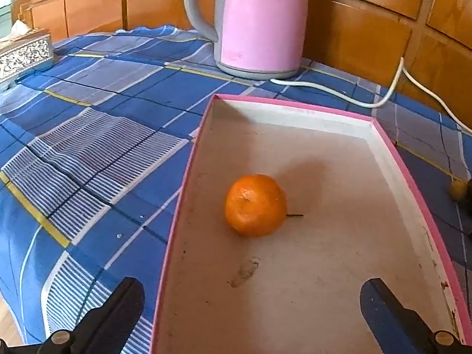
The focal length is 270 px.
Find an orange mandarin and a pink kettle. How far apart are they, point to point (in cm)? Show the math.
Orange mandarin: pixel (255, 204), depth ≈ 16.8 cm
Pink kettle: pixel (258, 2), depth ≈ 30.6 cm
Gap in the image plane ≈ 27.8 cm
Depth gap = 30.6 - 16.8 = 13.8 cm
Total distance = √(gap in the image plane² + depth gap²) = √(27.8² + 13.8²) = 31.0 cm
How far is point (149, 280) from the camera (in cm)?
15.8
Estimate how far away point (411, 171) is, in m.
0.284
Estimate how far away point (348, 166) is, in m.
0.259
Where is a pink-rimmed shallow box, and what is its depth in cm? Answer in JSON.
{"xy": [342, 217], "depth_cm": 21.0}
